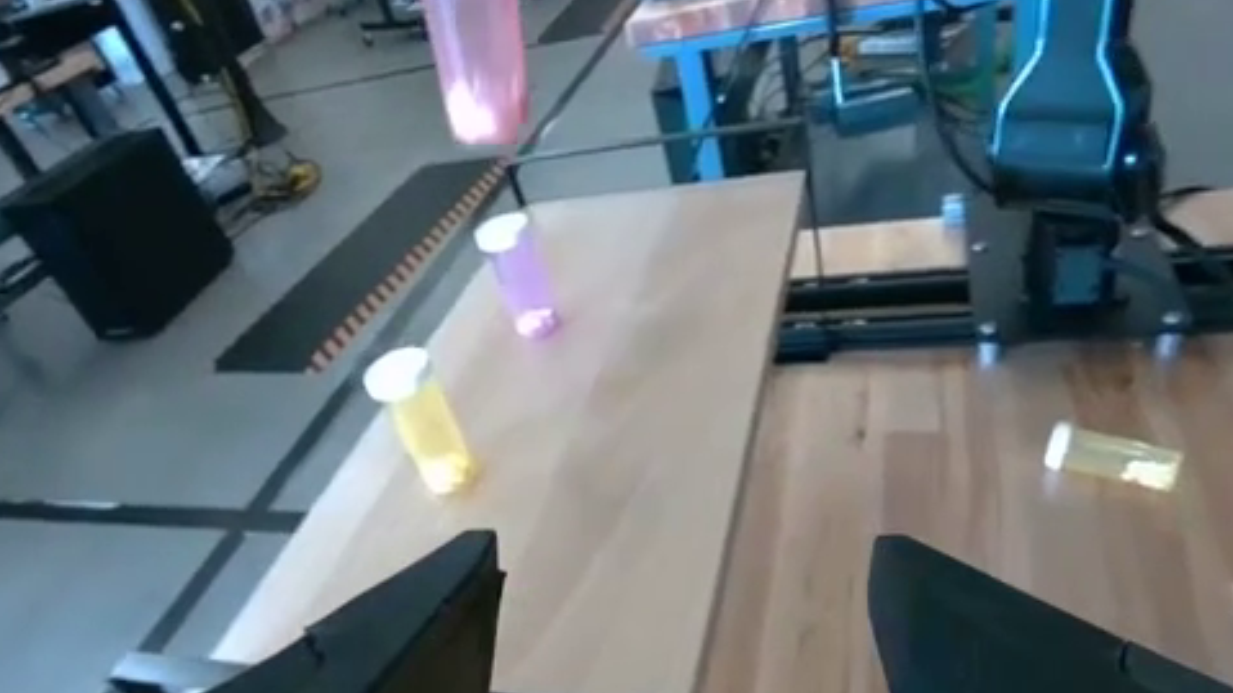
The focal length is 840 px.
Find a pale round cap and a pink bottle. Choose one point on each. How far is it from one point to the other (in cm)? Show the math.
Pale round cap: at (400, 369), depth ~ 34.0 cm
Pink bottle: at (498, 112), depth ~ 20.5 cm
Gap across the image ~ 8.1 cm
Depth gap = 34.0 - 20.5 = 13.5 cm
Straight-line distance = sqrt(gap across the image**2 + depth gap**2) = sqrt(8.1**2 + 13.5**2) = 15.7 cm
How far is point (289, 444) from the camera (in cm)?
231.7
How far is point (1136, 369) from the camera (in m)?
0.522
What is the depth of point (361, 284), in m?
3.007
